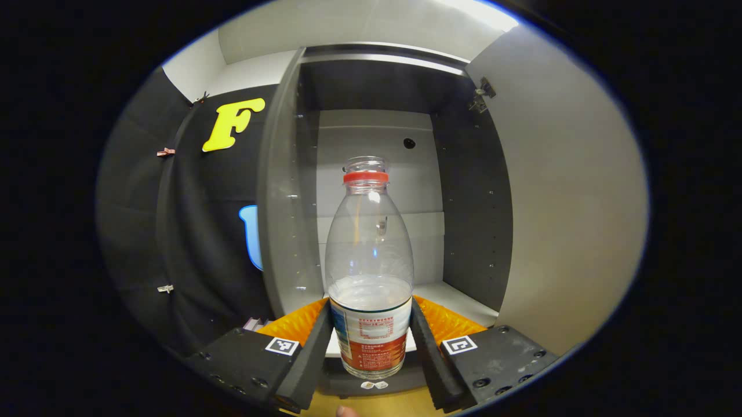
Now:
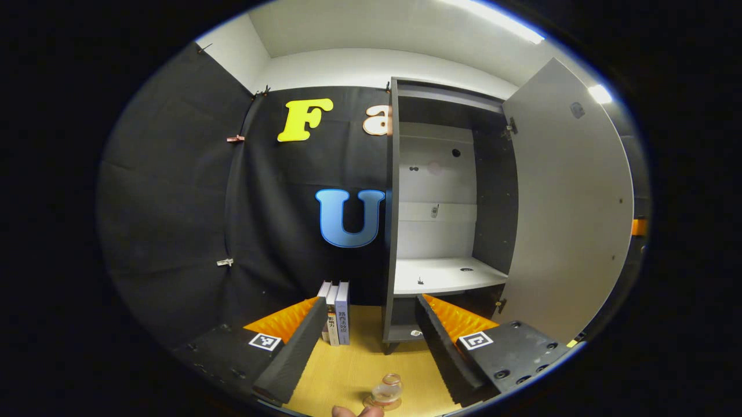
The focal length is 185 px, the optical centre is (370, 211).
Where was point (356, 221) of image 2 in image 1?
hidden
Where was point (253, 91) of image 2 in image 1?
[192, 99]
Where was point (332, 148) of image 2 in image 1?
[258, 155]
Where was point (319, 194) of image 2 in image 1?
[242, 212]
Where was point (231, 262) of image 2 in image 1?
[170, 288]
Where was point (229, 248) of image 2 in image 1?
[167, 273]
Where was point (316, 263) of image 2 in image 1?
[251, 295]
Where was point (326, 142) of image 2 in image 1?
[252, 149]
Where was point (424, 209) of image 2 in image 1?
[368, 224]
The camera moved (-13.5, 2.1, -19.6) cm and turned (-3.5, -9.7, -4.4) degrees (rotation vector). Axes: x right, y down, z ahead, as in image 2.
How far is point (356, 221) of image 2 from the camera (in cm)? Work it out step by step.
In image 1: hidden, so can't triangulate
Depth ≈ 85.4 cm
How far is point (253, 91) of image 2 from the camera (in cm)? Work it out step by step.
In image 1: (192, 99)
Lens distortion: too large to triangulate
Depth ≈ 80.2 cm
